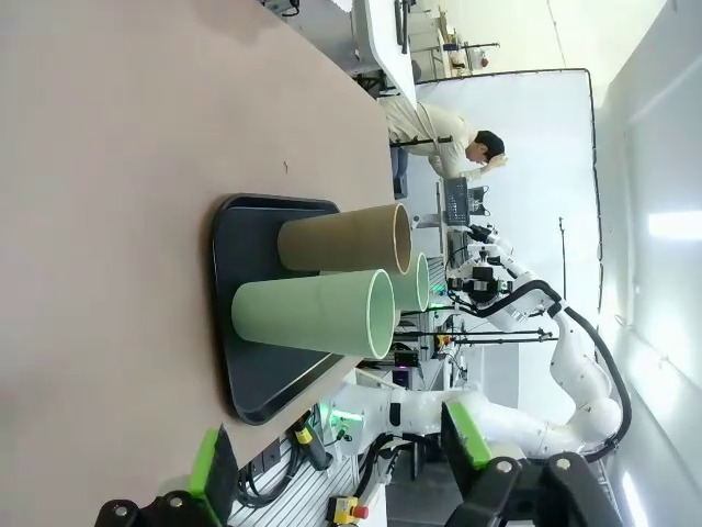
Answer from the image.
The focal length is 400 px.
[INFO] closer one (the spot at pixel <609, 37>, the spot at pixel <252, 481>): spot at pixel <252, 481>
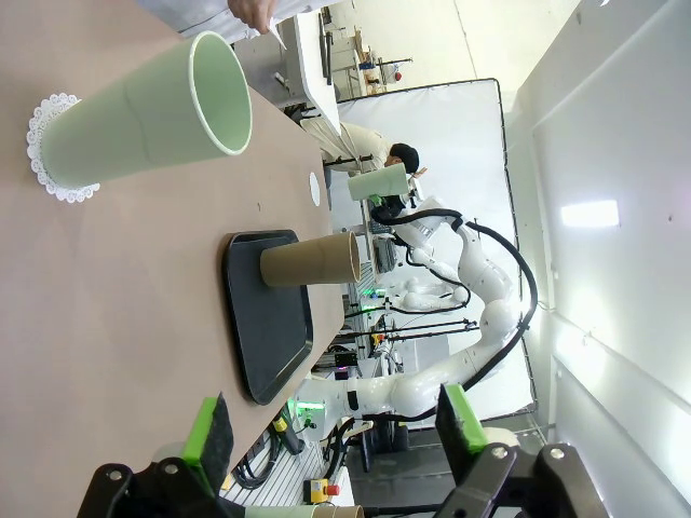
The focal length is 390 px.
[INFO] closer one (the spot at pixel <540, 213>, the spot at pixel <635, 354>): spot at pixel <635, 354>
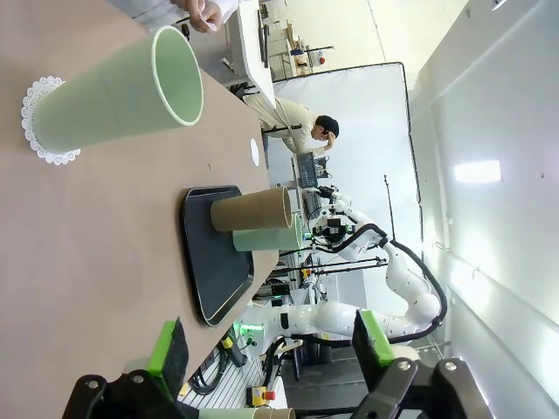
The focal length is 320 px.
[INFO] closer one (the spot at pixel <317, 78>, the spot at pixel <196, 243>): spot at pixel <196, 243>
